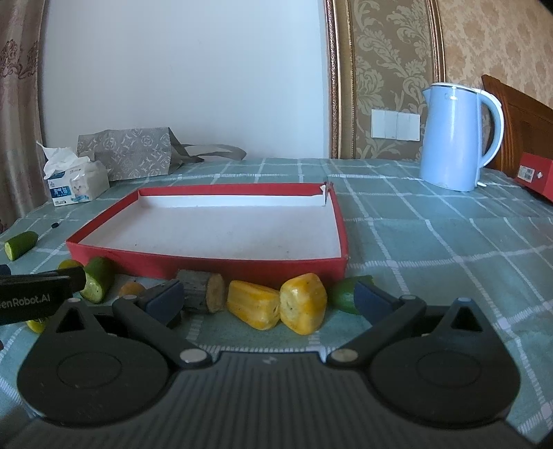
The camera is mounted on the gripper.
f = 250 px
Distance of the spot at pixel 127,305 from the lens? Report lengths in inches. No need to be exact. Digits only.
3
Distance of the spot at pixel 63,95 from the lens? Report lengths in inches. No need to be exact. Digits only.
30
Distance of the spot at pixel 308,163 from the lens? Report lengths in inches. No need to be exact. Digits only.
26
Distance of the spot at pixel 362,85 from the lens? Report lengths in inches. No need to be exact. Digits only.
26
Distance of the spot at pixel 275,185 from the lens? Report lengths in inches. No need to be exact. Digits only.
15
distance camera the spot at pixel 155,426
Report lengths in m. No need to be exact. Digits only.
0.03
